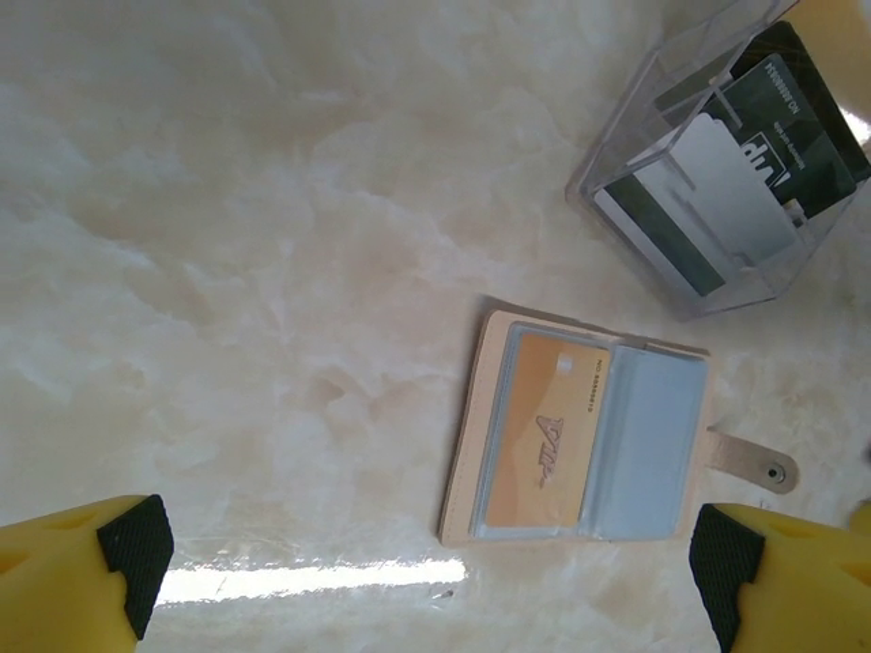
> To line the gripper up with the dark card at (x=803, y=123) along the image's horizontal axis, should it move left or right? Return JSON.
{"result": "right"}
> Pretend the robot grabs the dark card at (x=803, y=123) and brings it to the card holder at (x=466, y=449). Does the gripper carry it left or right in the frame? Return JSON.
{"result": "left"}
> which way does the orange card at (x=545, y=437) need to move to get to the pale card at (x=730, y=184)? left or right? Return JSON.
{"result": "right"}
> Quick check: if the gripper pushes 6cm straight ahead, do the fingertips stop short of the orange card at (x=545, y=437)? Return JSON.
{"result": true}
> Does a forward translation of 23cm carry the gripper's fingertips past the point level with the card holder at (x=466, y=449)? Return JSON.
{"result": true}
> which way does the dark card at (x=803, y=123) move in the image to get to the orange card at (x=545, y=437), up or down? Return JSON.
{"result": "down"}
> Going by the picture alone, is the card holder at (x=466, y=449) up or down from the dark card at (x=803, y=123)? One word. Return JSON.
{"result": "down"}
